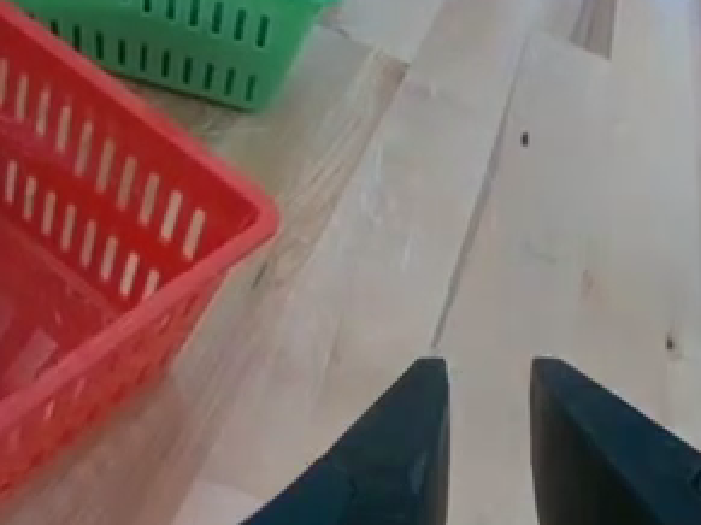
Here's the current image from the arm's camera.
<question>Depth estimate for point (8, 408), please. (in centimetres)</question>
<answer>Roughly 12.8 centimetres from the viewpoint.</answer>
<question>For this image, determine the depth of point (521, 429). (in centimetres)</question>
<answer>Maybe 21.8 centimetres.</answer>
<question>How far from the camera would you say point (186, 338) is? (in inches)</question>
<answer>Roughly 7.7 inches from the viewpoint.</answer>
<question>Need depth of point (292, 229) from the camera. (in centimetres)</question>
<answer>About 24.6 centimetres from the camera.</answer>
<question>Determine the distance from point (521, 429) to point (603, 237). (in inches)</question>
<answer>It comes to 3.9 inches.</answer>
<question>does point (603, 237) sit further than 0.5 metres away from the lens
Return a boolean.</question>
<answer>False</answer>
